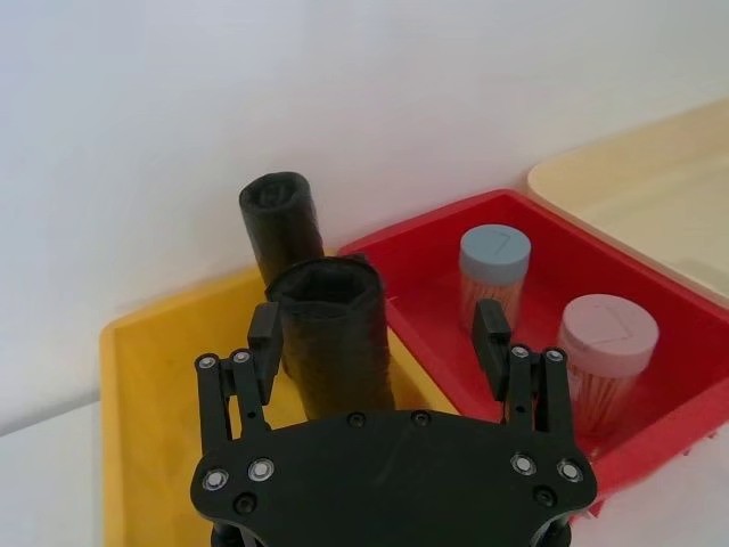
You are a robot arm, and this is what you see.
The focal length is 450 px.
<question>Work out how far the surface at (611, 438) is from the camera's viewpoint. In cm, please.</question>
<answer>30.1 cm</answer>
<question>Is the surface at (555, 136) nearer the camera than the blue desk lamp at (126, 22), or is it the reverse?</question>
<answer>There isn't a blue desk lamp in this view.</answer>
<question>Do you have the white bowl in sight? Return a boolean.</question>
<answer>false</answer>
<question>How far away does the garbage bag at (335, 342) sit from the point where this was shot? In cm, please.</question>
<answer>18.1 cm</answer>
